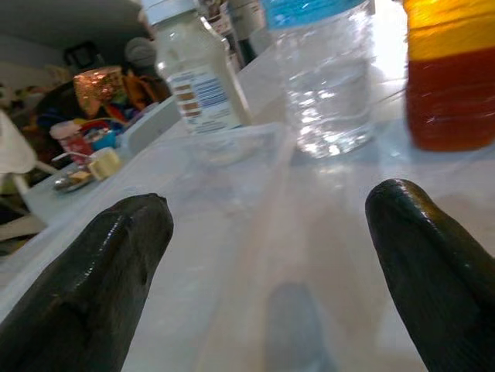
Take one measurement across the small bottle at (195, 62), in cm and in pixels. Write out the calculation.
True span ~ 5.7 cm
Edges: (159, 74), (228, 52)
Apparent span = sqrt((228 - 159)**2 + (74 - 52)**2) = 72 px
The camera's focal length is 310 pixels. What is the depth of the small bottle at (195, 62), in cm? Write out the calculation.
Depth = focal length * true span / apparent span = 310 * 5.7 / 72 = 24.5 cm
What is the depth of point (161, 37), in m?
0.23
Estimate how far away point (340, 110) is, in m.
0.21
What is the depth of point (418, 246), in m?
0.07
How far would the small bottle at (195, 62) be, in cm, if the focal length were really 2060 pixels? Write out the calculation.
Depth = focal length * true span / apparent span = 2060 * 5.7 / 72 = 163.1 cm
